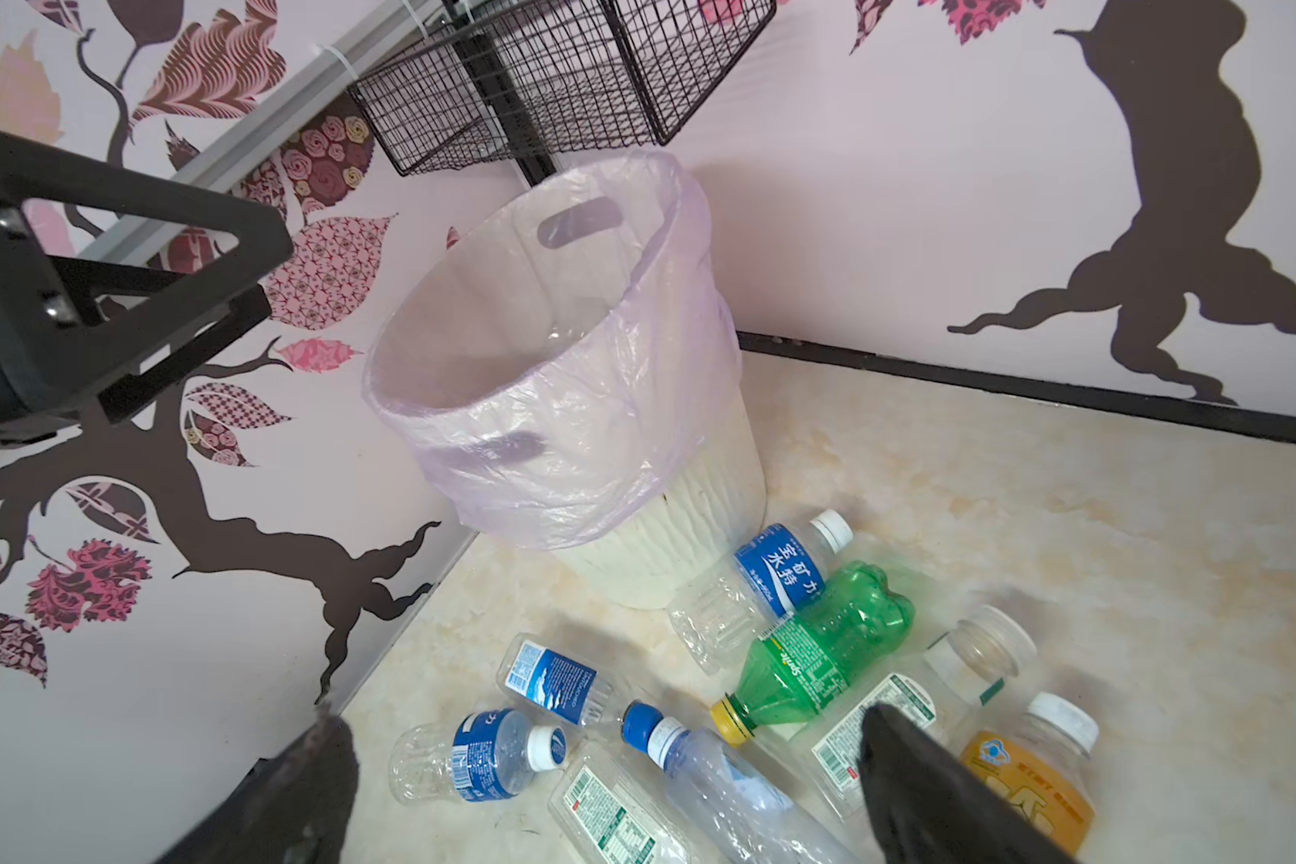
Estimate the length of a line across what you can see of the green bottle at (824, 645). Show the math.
True span ~ 15.5 cm
Edges: (721, 734), (889, 590)
Span in pixels = sqrt((889 - 721)**2 + (734 - 590)**2) = 221 px
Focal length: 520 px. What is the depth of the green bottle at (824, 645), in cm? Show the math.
Depth = focal length * true span / span in pixels = 520 * 15.5 / 221 = 36.5 cm
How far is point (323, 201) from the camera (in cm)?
54.3
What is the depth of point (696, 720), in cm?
42.6
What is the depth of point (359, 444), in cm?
62.6
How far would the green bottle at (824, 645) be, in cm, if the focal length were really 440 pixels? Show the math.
Depth = focal length * true span / span in pixels = 440 * 15.5 / 221 = 30.9 cm
